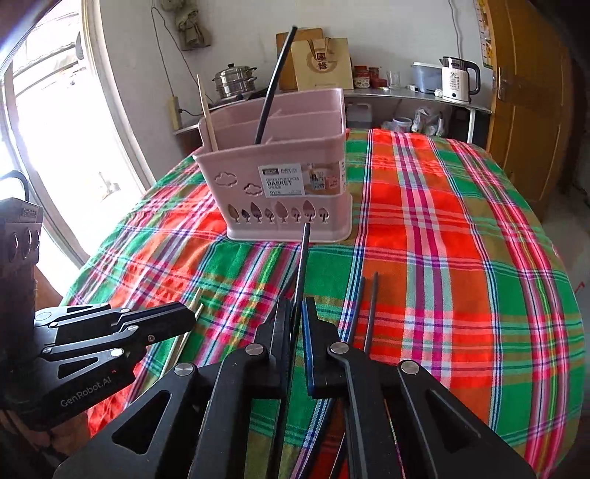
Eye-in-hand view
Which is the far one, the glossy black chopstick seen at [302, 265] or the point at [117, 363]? the glossy black chopstick seen at [302, 265]
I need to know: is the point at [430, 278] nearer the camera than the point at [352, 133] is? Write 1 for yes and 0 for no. 1
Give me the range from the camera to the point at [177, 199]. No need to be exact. 37 centimeters
